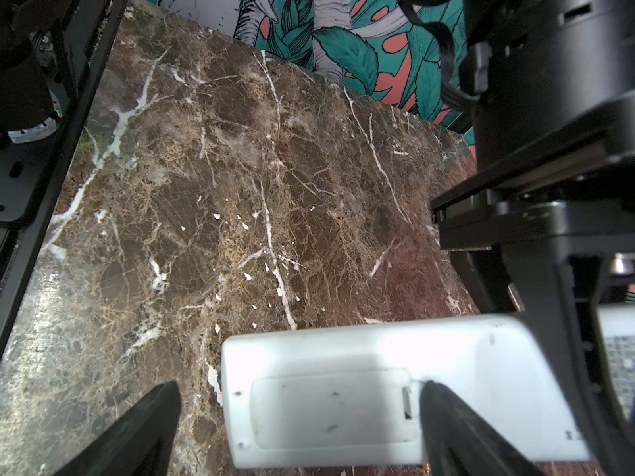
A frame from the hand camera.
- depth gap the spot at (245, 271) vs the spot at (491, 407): 16.7 centimetres
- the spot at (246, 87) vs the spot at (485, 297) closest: The spot at (485, 297)
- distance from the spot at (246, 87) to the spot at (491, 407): 43.0 centimetres
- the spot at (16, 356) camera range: 16.0 centimetres
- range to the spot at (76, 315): 18.5 centimetres
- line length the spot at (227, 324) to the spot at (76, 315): 11.2 centimetres
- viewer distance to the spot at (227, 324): 23.4 centimetres
